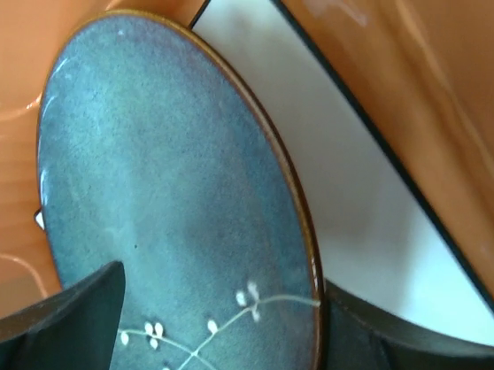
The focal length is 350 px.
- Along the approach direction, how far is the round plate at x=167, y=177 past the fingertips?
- 0.8 in
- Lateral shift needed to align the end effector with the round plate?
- 0.6 in to the left
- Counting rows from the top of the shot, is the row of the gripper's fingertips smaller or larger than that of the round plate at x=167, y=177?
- larger
